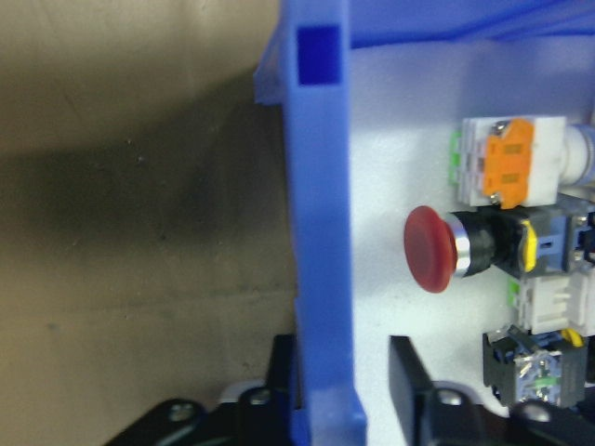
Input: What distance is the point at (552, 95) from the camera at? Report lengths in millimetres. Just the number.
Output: 221
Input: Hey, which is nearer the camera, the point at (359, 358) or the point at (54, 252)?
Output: point at (54, 252)
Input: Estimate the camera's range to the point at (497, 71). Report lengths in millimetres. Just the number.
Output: 214
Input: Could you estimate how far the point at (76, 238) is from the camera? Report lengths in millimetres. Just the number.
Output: 211
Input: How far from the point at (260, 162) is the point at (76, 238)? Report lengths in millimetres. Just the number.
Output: 98
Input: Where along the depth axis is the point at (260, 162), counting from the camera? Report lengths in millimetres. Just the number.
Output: 214
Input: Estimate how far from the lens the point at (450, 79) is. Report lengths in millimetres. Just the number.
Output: 212
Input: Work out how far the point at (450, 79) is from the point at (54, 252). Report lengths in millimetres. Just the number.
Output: 213
